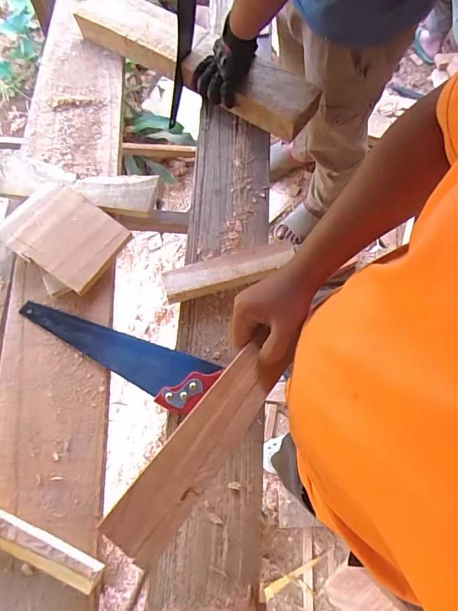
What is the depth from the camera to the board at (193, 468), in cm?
40.4
